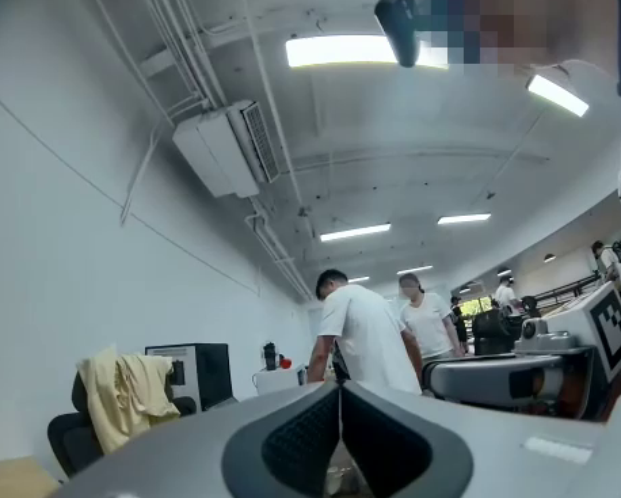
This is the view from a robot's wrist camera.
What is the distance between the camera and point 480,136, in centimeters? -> I'd say 227.4 centimeters.
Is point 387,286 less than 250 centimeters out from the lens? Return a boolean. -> false
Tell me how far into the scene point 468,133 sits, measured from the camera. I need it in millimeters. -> Around 2268 millimeters.
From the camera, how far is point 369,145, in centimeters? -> I'd say 257.9 centimeters.
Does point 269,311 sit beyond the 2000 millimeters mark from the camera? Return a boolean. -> true
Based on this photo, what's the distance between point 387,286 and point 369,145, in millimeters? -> Best guess: 4473 millimeters.
